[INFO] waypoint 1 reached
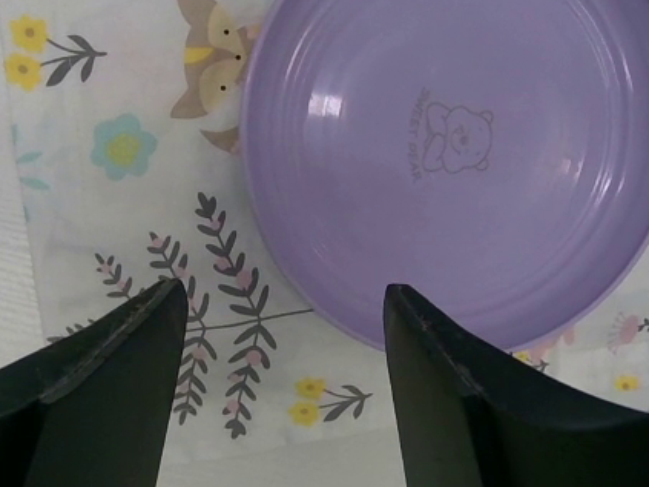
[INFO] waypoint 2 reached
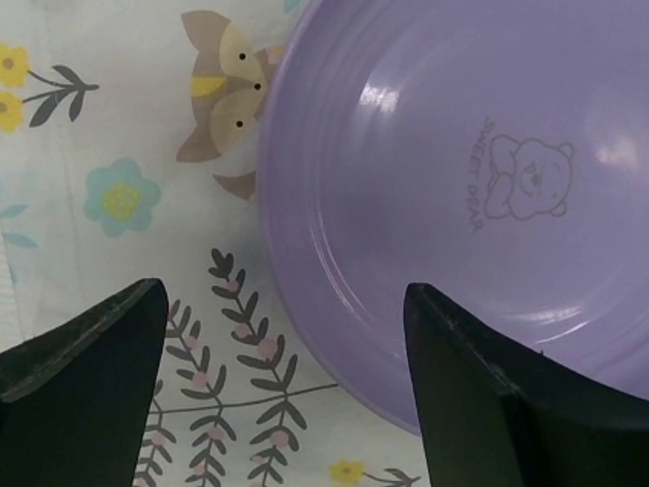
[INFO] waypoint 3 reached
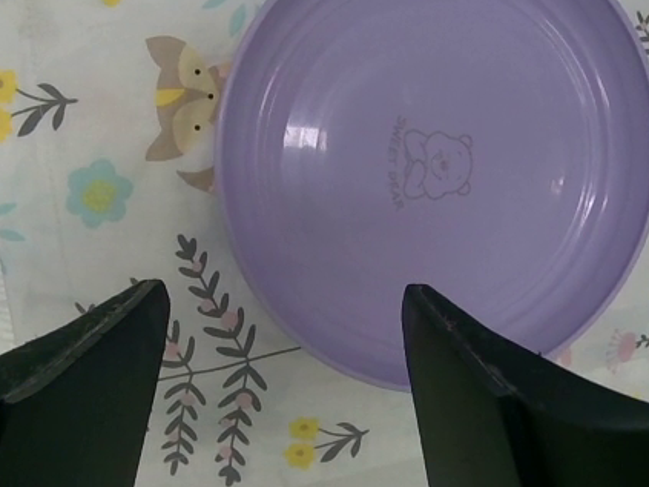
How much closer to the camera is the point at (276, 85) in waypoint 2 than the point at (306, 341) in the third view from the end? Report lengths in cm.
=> 9.1 centimeters.
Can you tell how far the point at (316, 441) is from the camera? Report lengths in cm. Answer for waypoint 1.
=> ~28.7 centimeters.
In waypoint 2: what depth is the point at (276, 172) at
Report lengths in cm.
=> ~19.5 centimeters.
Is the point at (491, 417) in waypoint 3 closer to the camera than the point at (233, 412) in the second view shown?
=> Yep.
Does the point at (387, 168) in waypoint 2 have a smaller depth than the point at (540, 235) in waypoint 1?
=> Yep.
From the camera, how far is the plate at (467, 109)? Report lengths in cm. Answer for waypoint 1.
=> ~26.9 centimeters.
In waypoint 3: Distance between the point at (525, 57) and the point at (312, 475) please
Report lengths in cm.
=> ~21.3 centimeters.
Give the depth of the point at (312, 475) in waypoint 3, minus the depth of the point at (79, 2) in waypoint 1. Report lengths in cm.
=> 4.9 centimeters.
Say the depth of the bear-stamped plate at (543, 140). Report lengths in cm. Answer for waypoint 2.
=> ~21.8 centimeters.
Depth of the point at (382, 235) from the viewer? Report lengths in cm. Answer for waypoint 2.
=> ~21.7 centimeters.
